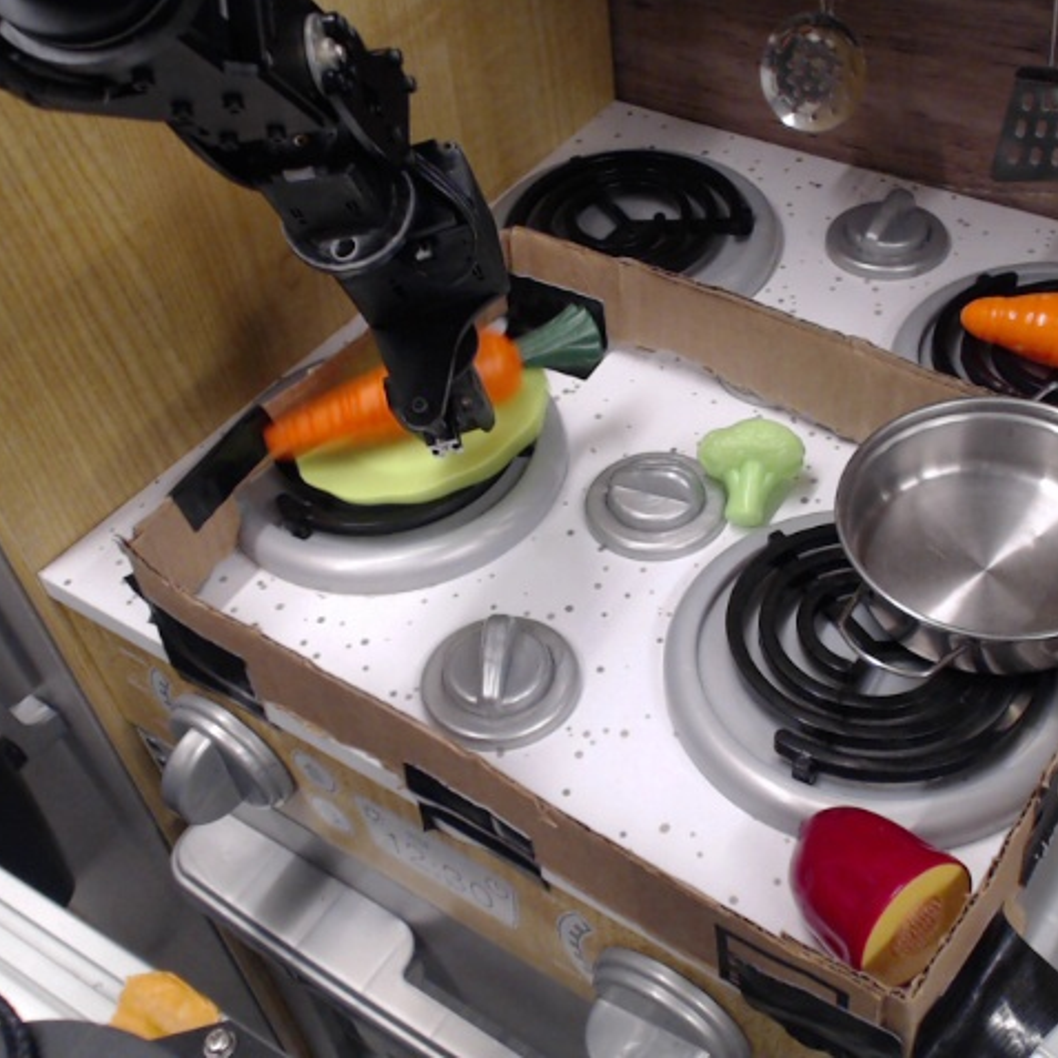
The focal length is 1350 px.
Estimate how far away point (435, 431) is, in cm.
42.5
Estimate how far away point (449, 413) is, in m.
0.431
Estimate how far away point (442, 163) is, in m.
0.388
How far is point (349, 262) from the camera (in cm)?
38.0
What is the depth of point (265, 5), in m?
0.293
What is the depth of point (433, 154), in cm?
38.9
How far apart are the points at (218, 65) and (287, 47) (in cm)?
2.5
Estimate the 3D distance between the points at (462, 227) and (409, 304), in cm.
4.2
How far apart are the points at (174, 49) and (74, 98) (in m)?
0.037
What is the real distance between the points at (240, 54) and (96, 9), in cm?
5.1
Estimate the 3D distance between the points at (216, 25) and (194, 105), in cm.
2.3
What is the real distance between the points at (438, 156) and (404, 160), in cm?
2.0
